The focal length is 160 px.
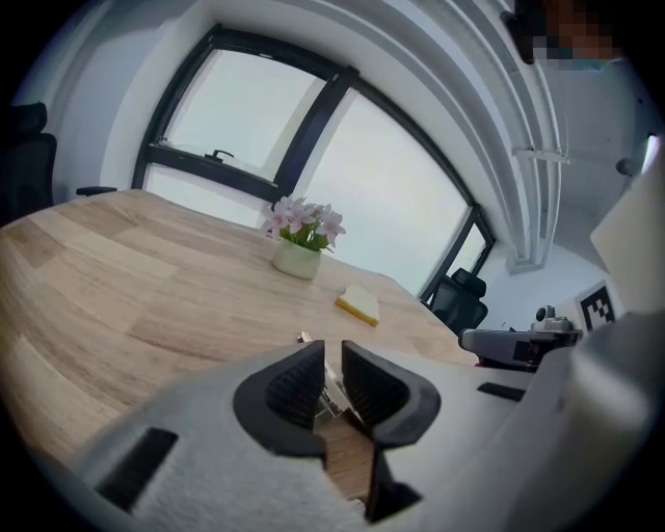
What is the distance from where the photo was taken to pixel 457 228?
4.601 ft

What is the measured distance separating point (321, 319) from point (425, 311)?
1.829 ft

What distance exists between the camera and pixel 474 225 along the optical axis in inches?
56.10

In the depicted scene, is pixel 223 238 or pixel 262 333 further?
pixel 223 238

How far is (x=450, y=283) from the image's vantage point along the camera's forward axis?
48.73 inches

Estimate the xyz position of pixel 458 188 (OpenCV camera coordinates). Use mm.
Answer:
(1207, -727, 1181)

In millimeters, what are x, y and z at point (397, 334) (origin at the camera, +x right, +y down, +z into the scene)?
(157, 171, 348)

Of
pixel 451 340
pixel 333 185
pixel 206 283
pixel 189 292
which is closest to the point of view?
pixel 189 292

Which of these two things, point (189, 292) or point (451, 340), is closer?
point (189, 292)

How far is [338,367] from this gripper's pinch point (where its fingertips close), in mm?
125

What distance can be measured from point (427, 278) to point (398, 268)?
506 millimetres

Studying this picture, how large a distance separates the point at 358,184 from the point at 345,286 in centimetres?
77.5

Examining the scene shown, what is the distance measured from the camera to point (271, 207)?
0.826 m

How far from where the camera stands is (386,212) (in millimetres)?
1100

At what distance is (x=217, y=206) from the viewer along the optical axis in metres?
0.752

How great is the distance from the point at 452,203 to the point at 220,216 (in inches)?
74.67

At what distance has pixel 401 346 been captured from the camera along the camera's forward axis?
12.06 inches

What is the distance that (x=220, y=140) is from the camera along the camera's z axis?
2.031 ft

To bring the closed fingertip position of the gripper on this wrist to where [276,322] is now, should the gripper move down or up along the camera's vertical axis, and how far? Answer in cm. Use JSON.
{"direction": "down", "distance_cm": 3.6}

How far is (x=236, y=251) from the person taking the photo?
1.150 ft

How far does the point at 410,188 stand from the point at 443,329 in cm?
102.7

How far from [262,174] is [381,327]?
94.0 cm

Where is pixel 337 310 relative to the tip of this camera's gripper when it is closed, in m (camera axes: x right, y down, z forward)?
(0.001, 0.047, 0.223)

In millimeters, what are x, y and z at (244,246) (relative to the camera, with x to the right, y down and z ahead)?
(-242, -48, 397)

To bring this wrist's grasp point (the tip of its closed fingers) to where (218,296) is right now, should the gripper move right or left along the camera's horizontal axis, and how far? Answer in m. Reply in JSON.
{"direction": "left", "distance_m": 0.182}

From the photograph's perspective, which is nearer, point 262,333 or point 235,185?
point 262,333

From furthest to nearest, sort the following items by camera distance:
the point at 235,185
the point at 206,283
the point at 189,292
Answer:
the point at 235,185, the point at 206,283, the point at 189,292
